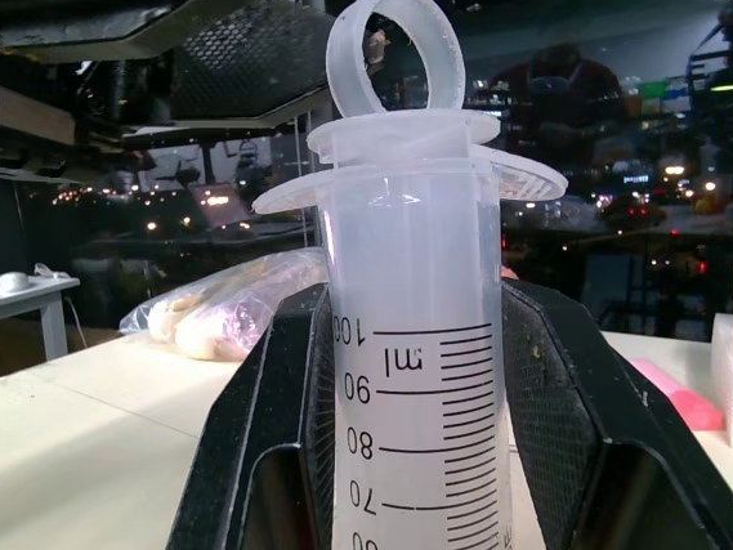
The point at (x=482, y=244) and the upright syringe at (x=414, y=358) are 0.9 inches apart.
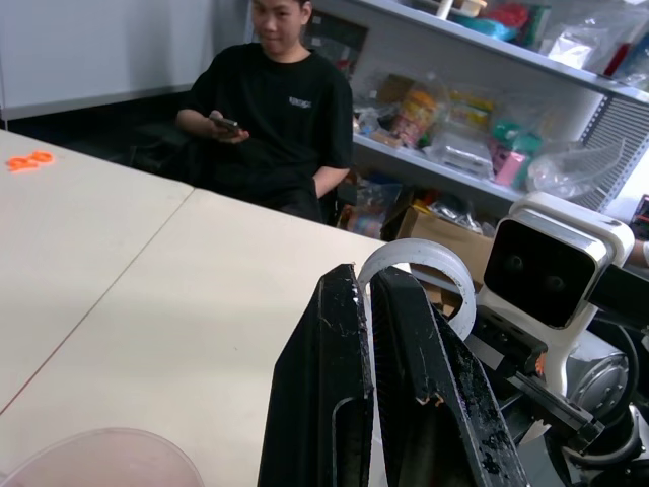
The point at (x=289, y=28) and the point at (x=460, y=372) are 47.2 inches apart.
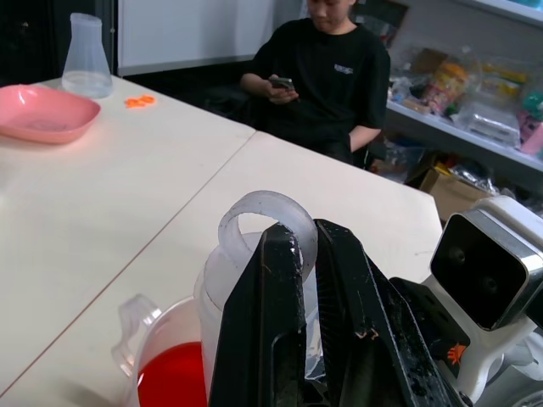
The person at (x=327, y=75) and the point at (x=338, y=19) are 7.0 inches apart.
